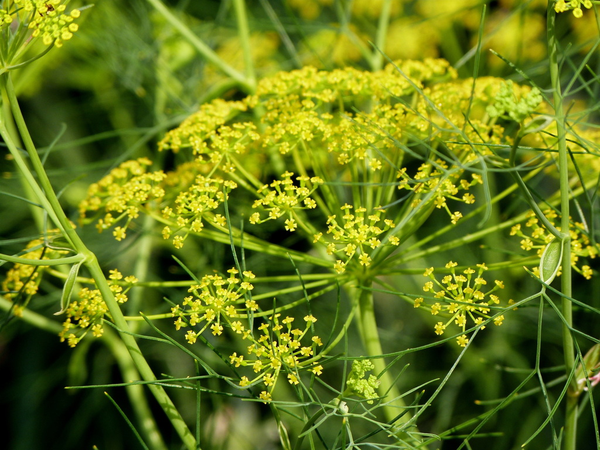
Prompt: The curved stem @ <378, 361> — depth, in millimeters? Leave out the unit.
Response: 247

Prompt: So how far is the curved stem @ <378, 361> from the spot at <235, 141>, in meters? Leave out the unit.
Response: 0.078

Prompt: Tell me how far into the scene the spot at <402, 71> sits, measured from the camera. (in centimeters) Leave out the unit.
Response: 26.6

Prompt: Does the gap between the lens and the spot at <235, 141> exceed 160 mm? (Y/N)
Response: Y

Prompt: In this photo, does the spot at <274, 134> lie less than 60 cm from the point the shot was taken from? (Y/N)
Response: Y

